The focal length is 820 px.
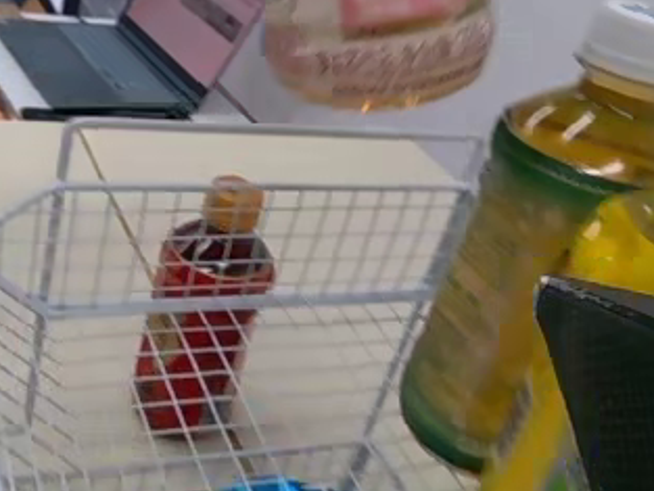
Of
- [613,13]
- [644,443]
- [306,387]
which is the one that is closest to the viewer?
[644,443]

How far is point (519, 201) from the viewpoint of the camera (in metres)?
0.240

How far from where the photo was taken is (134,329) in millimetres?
516

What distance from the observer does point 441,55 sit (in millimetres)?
213

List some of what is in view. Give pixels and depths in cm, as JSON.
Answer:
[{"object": "laptop", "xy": [157, 24], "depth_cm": 125.0}]

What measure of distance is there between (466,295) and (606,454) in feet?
0.559

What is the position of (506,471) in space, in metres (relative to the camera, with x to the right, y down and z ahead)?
(0.040, 0.051, 0.194)

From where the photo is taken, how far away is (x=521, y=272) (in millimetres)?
247

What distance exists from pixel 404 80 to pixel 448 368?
10.5 centimetres

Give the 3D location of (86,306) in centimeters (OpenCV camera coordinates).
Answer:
(-9.2, 2.3, 30.5)

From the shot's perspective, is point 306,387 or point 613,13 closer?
point 613,13

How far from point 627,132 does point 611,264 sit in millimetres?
64

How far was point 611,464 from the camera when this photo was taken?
0.092m

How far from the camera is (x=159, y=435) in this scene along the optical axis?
0.452 metres

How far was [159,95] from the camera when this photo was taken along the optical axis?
3.748 feet

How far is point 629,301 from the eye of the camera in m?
0.095

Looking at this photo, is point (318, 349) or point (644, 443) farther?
point (318, 349)

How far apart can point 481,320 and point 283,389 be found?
0.270m
